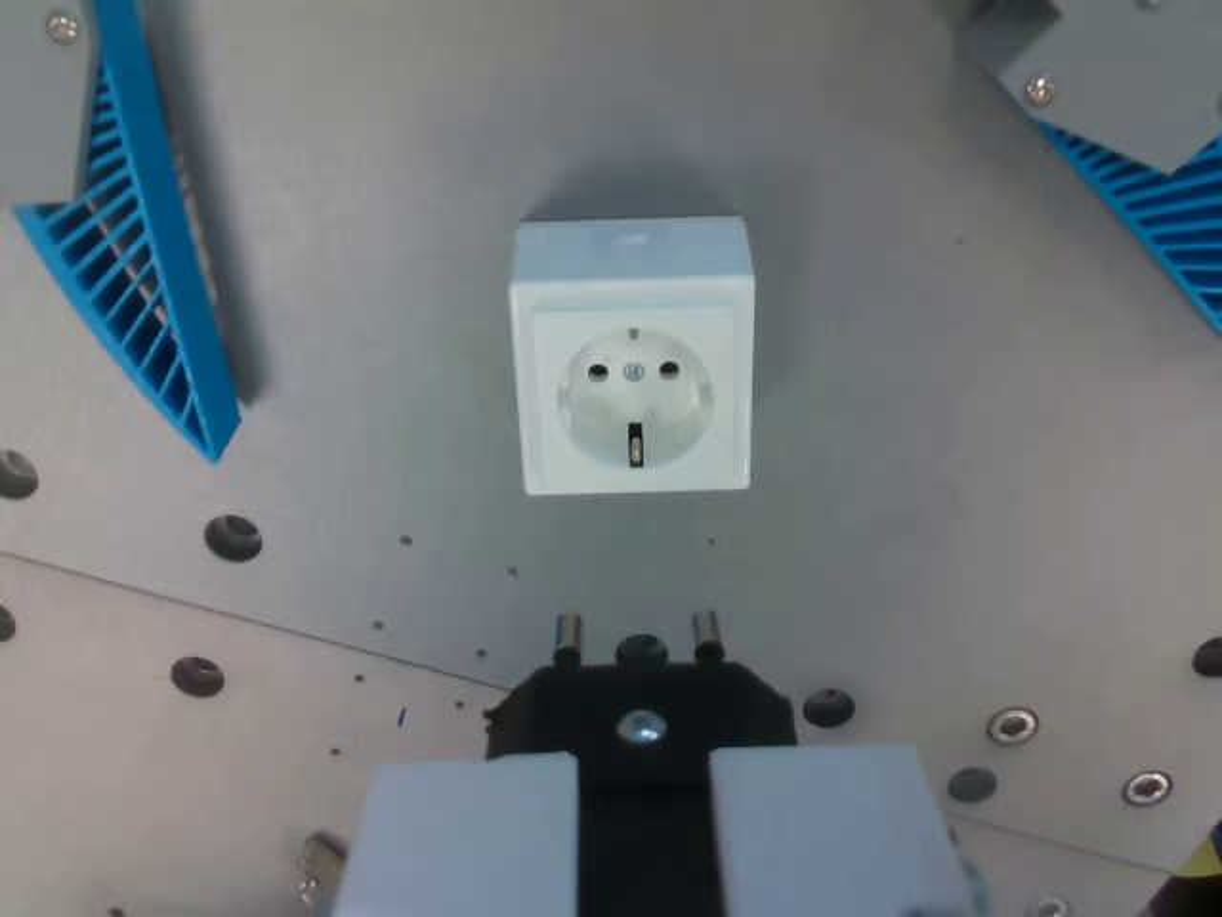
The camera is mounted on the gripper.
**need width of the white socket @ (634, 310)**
5.9 cm

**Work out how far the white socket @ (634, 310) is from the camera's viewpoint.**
28.5 cm

